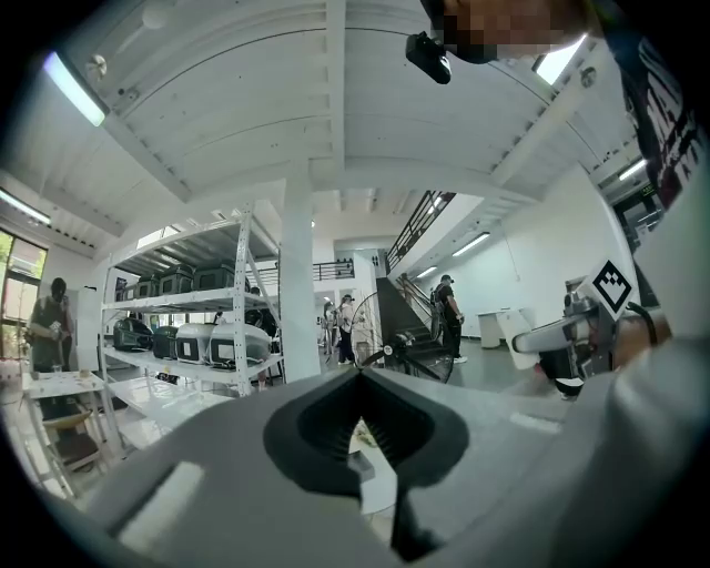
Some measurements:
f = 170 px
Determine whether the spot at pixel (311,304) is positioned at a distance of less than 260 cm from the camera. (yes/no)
yes
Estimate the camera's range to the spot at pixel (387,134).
Its depth is about 122 cm.
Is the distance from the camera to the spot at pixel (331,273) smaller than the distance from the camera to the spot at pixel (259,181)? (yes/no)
no
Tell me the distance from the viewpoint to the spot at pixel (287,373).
Maybe 104 cm.
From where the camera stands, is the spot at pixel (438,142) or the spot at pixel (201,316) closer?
the spot at pixel (438,142)
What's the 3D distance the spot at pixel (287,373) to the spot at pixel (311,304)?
52 cm
